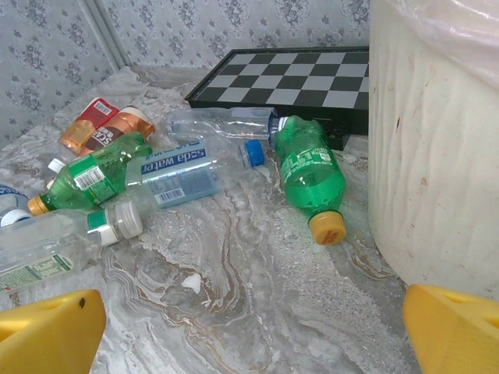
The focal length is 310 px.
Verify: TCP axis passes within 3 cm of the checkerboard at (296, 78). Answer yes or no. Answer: no
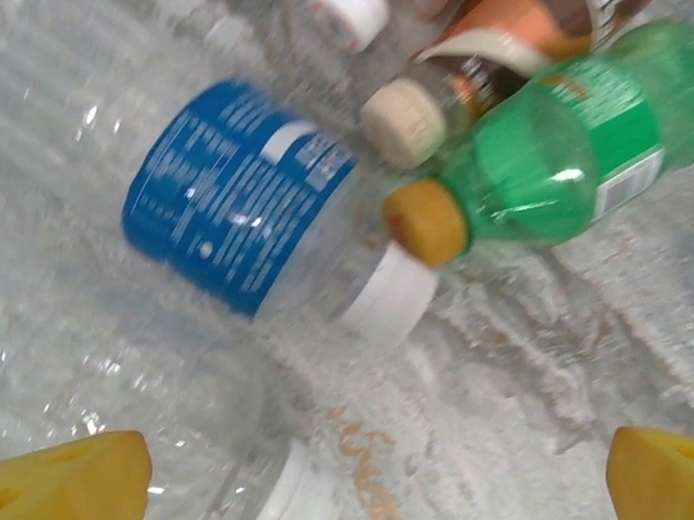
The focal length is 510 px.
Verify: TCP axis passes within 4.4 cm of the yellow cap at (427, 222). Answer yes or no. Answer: yes
